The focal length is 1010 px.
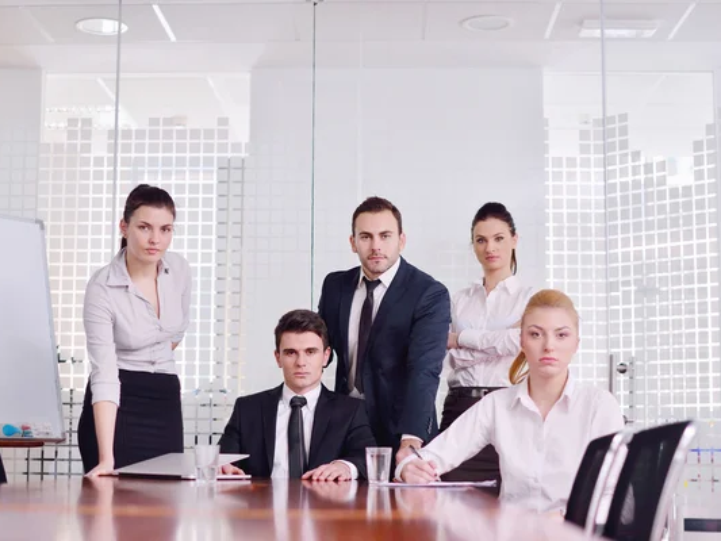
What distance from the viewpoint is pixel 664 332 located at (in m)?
5.02

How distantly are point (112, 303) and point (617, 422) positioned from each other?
154 cm

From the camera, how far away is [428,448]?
99.9 inches

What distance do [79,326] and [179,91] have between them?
4.26 feet

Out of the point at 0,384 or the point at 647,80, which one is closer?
the point at 0,384

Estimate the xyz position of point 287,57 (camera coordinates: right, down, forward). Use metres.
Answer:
(-0.37, -1.09, 5.14)

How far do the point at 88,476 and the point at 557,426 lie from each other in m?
1.20

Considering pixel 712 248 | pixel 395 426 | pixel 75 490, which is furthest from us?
pixel 712 248

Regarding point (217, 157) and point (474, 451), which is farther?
point (217, 157)

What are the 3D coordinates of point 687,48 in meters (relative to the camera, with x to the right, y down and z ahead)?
(1.66, -1.13, 5.15)

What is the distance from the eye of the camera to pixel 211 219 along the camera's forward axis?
5078 millimetres

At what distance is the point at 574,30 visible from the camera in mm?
5109

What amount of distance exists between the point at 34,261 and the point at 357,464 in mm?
2064

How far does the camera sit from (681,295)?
5.05 metres

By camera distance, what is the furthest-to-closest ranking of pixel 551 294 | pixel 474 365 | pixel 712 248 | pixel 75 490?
pixel 712 248
pixel 474 365
pixel 551 294
pixel 75 490

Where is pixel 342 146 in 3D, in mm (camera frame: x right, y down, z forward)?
(-88, -621, 5066)

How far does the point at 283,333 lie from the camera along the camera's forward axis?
119 inches

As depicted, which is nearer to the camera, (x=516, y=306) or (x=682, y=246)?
(x=516, y=306)

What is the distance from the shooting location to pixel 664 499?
61.1 inches

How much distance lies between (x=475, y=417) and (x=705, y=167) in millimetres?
3039

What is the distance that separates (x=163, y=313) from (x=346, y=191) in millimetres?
1982

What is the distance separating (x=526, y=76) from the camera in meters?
5.12

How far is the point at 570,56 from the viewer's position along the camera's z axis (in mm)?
5144
